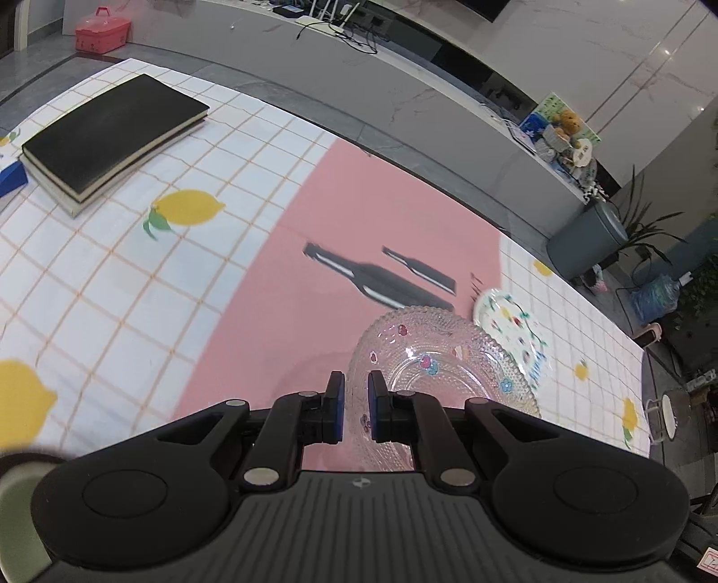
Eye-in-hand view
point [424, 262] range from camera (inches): 15.3
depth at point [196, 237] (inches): 10.9
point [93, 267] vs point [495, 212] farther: point [495, 212]
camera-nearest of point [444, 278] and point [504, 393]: point [504, 393]
